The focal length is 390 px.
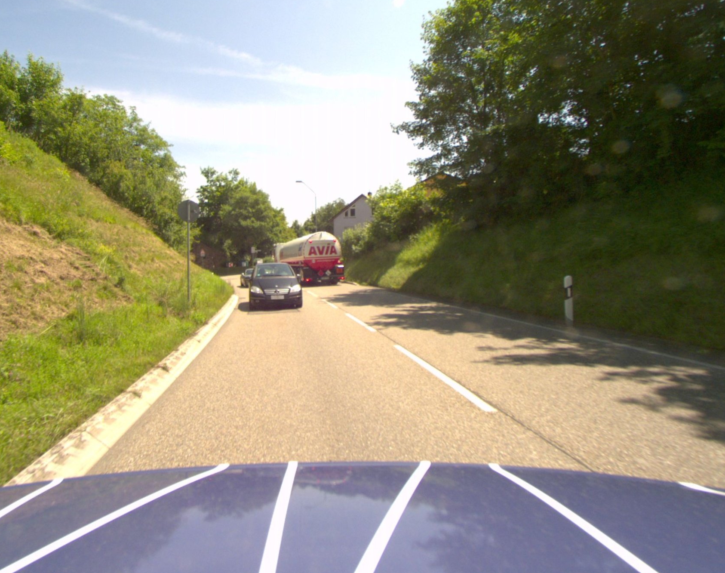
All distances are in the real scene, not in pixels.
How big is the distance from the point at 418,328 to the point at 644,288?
458 centimetres

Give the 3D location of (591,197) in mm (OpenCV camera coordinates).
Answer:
(7407, -3042, 14646)

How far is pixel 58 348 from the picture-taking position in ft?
15.9

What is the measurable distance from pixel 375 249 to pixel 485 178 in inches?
501

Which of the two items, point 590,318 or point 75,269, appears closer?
point 75,269

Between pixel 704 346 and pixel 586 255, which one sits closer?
pixel 704 346

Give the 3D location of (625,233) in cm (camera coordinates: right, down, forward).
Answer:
(640, -138, 1121)

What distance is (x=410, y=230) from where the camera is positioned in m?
26.6

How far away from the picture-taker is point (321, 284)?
2594 centimetres

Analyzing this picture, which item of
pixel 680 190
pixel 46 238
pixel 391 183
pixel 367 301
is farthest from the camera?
pixel 391 183

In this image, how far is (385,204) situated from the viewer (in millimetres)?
26002

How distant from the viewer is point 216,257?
5712 cm

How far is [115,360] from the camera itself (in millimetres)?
5331

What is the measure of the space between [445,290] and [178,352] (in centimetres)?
1195

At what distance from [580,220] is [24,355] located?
14528 millimetres

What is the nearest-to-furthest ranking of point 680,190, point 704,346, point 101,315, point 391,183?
point 101,315 < point 704,346 < point 680,190 < point 391,183

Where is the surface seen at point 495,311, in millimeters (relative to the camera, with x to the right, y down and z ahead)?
(3804, 724, 12869)

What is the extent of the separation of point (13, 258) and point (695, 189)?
1532cm

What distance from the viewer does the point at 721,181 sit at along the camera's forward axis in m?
10.9

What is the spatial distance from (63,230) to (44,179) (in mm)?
6472

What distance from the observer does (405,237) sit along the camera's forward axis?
26.6 m

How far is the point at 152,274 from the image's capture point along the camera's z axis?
36.9 ft
